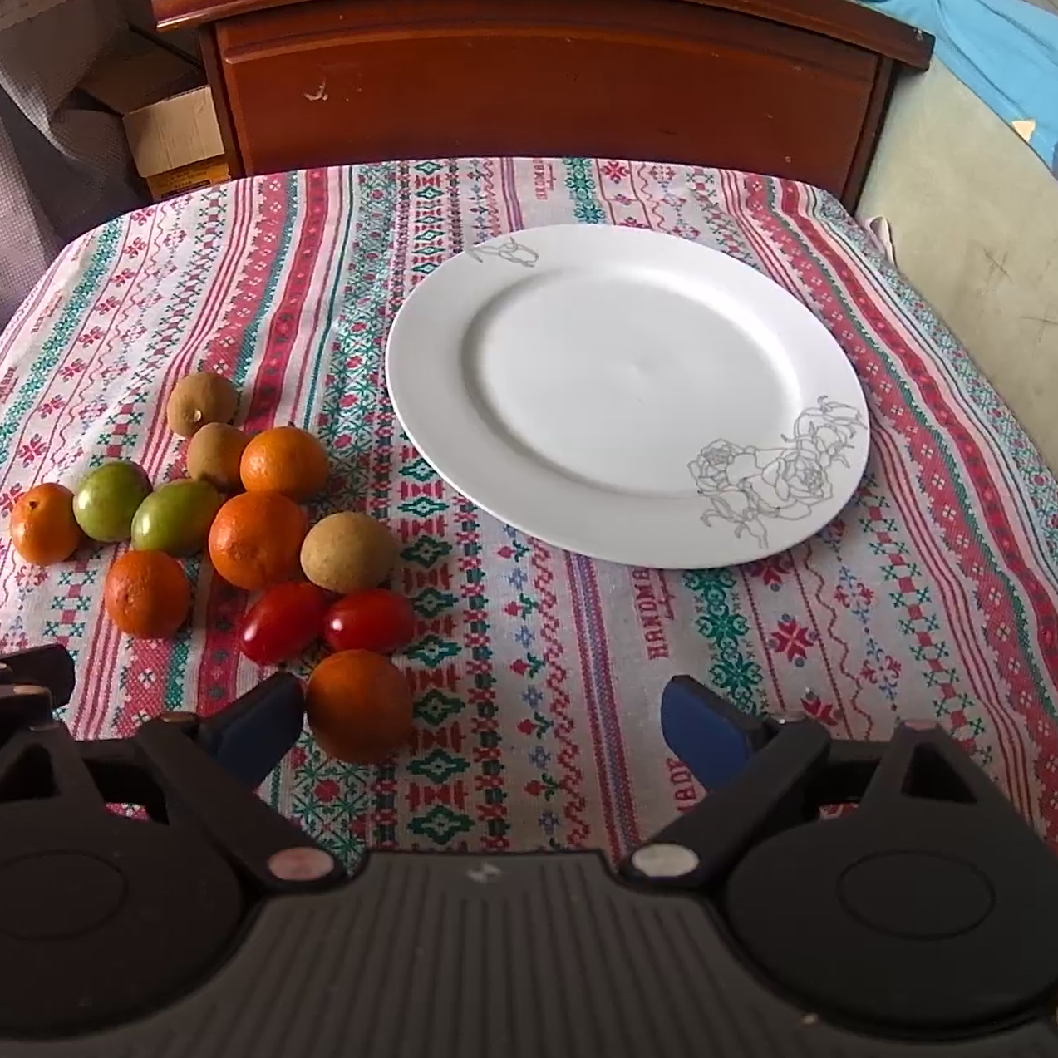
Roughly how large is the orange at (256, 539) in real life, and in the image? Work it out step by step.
Physical size: about 3.1 cm
Opposite edges: (246, 588), (266, 492)
Size in pixels = sqrt((266 - 246)^2 + (588 - 492)^2) = 98 px
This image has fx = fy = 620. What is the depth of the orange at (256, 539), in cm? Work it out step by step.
Distance from the camera = focal length * physical size / size in pixels = 620 * 3.1 / 98 = 19.6 cm
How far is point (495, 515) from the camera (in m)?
0.20
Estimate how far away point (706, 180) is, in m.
0.34
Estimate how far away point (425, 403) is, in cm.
23.0
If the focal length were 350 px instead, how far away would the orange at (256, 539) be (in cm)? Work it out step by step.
Distance from the camera = focal length * physical size / size in pixels = 350 * 3.1 / 98 = 11.1 cm
